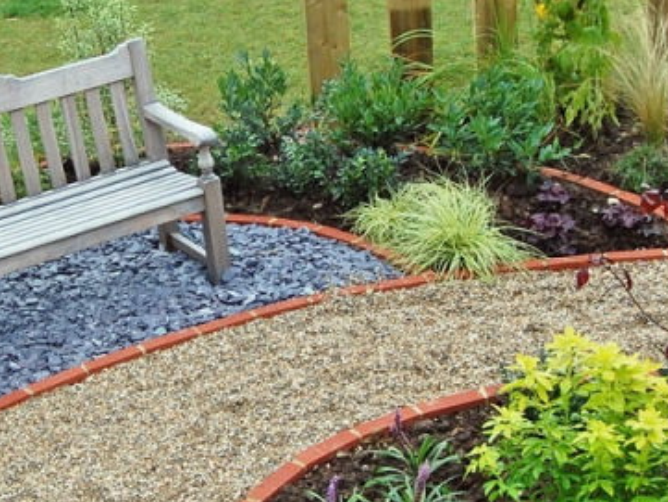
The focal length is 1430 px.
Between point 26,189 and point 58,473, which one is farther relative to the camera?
point 26,189

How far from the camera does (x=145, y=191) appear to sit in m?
6.18

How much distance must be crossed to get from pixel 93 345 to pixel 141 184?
851mm

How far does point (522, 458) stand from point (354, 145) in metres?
3.07

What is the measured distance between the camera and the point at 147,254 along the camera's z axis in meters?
6.55

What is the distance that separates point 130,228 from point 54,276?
595mm

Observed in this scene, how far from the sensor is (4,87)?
5967 mm

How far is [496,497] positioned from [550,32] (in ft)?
11.7

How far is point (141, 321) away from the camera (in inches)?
235

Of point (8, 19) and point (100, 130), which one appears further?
point (8, 19)

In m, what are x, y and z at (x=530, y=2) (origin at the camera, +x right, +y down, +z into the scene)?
(1.19, -1.50, 8.84)

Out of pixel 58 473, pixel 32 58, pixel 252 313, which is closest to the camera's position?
pixel 58 473

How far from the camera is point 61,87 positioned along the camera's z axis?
6136mm

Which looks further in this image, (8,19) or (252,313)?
(8,19)

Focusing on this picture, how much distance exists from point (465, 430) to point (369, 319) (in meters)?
1.03

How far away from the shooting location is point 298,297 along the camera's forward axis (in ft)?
19.9

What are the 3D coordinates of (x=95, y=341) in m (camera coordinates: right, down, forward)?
(-0.97, 0.37, 5.83)

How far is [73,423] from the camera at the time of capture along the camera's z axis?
17.3 ft

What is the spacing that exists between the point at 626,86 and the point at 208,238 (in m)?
2.35

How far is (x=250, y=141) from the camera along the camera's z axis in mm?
6881

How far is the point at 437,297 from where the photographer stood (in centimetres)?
596

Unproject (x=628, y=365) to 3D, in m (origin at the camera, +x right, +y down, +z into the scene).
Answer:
(0.82, 0.32, 3.98)

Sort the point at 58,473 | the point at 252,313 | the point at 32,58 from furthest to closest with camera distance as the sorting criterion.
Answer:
1. the point at 32,58
2. the point at 252,313
3. the point at 58,473
